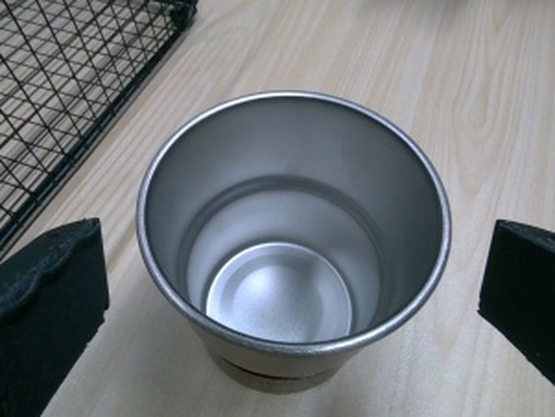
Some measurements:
Q1. How far away does the steel cup near (292, 235) sit from the point where this was shot, in meters? Tell me briefly.
A1. Somewhere near 0.173m.

Q2. How far is the point at (345, 314) from me, looking through this camera, in meters? Tell me briefly.
A2. Roughly 0.162m.

Q3. Next: the point at (358, 251) or the point at (185, 72), which is closer to the camera? Tell me briefly.
A3. Going with the point at (358, 251).

Q4. distance camera the point at (552, 181)
In meters, please. Tell me briefly.
A4. About 0.215m from the camera.

